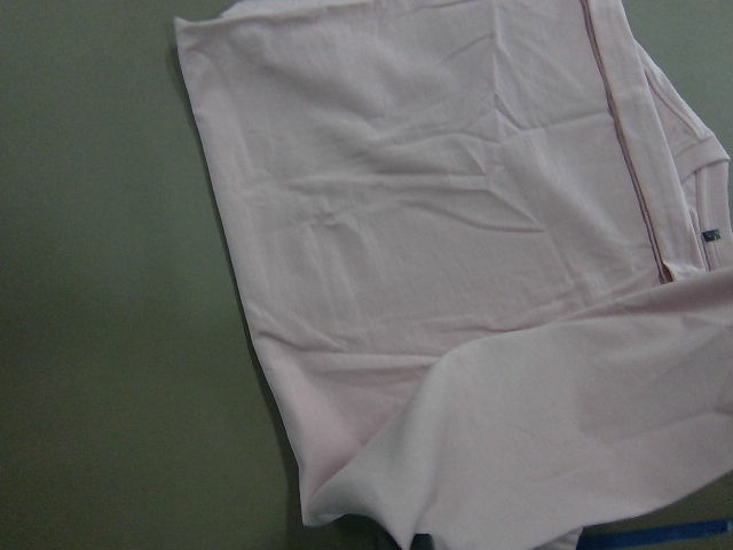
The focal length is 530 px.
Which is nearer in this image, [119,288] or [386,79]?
[119,288]

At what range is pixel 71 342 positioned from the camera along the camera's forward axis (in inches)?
12.20

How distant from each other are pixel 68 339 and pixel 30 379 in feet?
0.098

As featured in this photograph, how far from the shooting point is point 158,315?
0.318 meters

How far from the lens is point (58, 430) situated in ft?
0.999

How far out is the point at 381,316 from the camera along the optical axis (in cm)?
33.7

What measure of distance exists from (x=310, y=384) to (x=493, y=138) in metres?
0.202

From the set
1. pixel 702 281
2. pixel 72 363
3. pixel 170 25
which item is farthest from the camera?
pixel 702 281

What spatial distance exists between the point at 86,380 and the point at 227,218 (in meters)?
0.125

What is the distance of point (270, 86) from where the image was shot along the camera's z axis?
0.341 metres

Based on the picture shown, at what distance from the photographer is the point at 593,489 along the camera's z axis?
0.338 meters

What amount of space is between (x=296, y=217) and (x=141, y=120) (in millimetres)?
111

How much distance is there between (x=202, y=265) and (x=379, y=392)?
134 mm

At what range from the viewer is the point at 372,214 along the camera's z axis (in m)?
0.343

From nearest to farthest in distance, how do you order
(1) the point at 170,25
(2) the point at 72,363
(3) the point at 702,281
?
(2) the point at 72,363
(1) the point at 170,25
(3) the point at 702,281

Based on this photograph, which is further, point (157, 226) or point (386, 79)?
point (386, 79)

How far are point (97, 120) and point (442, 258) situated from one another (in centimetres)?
23.0

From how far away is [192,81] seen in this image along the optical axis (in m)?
0.334

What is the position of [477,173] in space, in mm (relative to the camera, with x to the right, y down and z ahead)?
(73, -70, 356)

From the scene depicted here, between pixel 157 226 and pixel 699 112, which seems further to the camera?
pixel 699 112

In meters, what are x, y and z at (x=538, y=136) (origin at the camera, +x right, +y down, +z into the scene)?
(0.118, -0.097, 0.365)

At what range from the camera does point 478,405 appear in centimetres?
33.7

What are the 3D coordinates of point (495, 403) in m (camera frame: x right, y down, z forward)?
(0.082, 0.080, 0.339)
